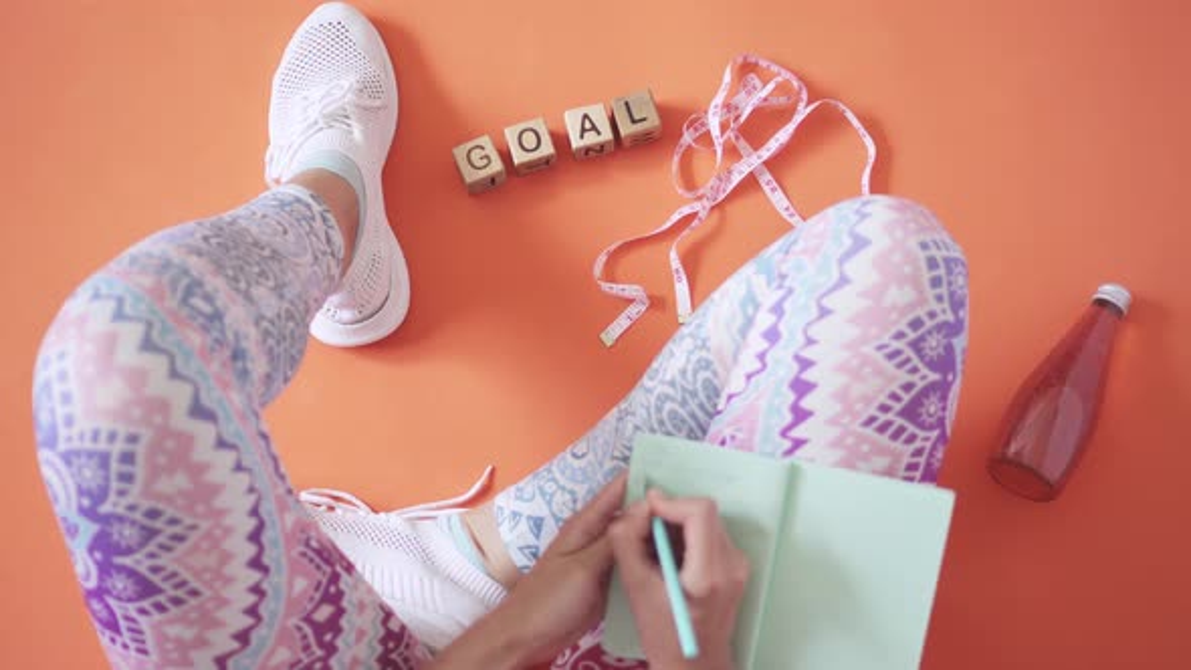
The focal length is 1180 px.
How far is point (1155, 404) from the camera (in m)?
0.928
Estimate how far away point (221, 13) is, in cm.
105.6
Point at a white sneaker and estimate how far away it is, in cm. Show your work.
Location: (410, 562)
Edges: (311, 489), (481, 616)
Span in the image = sqrt((481 - 311)^2 + (616 - 489)^2) = 212 px
Real span: about 14.9 cm
Depth = focal length * real span / span in the image = 1180 * 14.9 / 212 = 82.9 cm
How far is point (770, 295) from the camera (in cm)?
69.9
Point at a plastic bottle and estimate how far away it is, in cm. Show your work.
Location: (1058, 404)
Edges: (1016, 493), (1117, 285)
Span in the image = sqrt((1117 - 1016)^2 + (493 - 285)^2) = 231 px
Real span: about 17.6 cm
Depth = focal length * real span / span in the image = 1180 * 17.6 / 231 = 89.9 cm
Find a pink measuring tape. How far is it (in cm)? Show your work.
Location: (727, 176)
Edges: (600, 338), (800, 79)
Span in the image = sqrt((800 - 600)^2 + (338 - 79)^2) = 327 px
Real span: about 27.4 cm
Depth = focal length * real span / span in the image = 1180 * 27.4 / 327 = 98.9 cm
